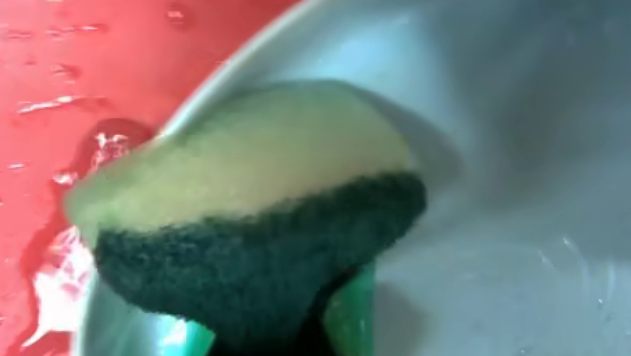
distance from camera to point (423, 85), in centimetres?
9 centimetres
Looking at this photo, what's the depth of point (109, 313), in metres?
0.10 metres
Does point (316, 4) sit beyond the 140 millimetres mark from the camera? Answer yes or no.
No
